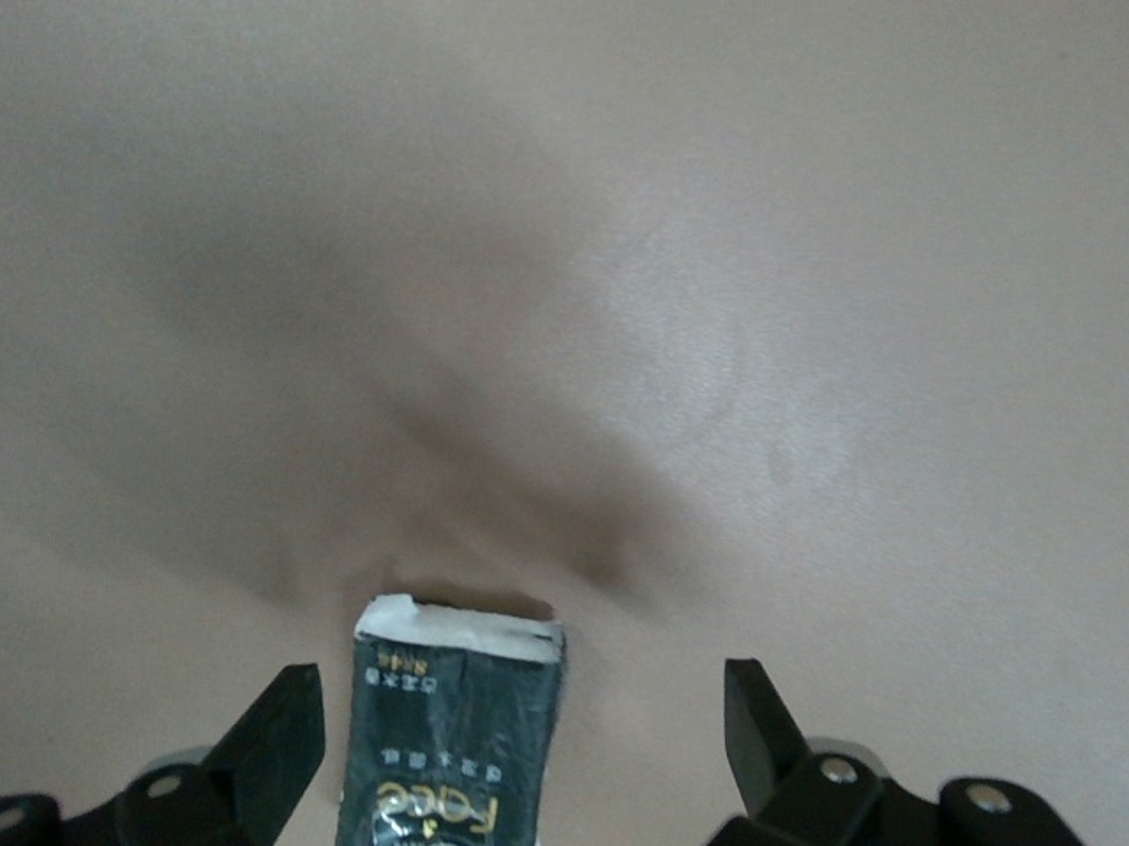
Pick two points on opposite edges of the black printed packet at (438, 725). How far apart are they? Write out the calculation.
Actual size ≈ 4.7 cm
Edge pixels: (351, 718), (549, 736)
Size in the image = sqrt((549 - 351)^2 + (736 - 718)^2) = 199 px
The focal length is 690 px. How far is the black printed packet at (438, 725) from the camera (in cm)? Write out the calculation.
Depth = focal length * actual size / size in the image = 690 * 4.7 / 199 = 16.3 cm
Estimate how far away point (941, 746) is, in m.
0.199
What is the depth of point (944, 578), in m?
0.189
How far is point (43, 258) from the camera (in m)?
0.161
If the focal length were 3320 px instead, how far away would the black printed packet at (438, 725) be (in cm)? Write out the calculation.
Depth = focal length * actual size / size in the image = 3320 * 4.7 / 199 = 78.4 cm
